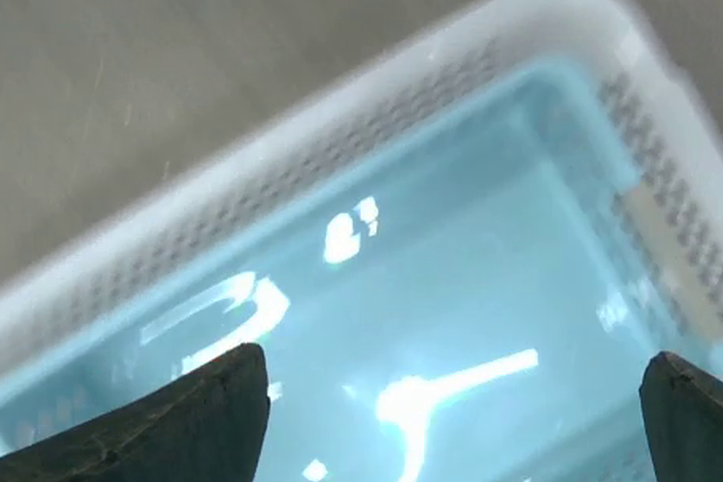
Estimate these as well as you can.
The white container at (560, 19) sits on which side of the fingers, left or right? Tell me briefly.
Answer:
Right, judging by the image.
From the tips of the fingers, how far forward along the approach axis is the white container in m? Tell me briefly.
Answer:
0.167 m.
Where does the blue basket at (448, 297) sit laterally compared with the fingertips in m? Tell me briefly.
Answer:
Roughly 0.006 m left for the blue basket.
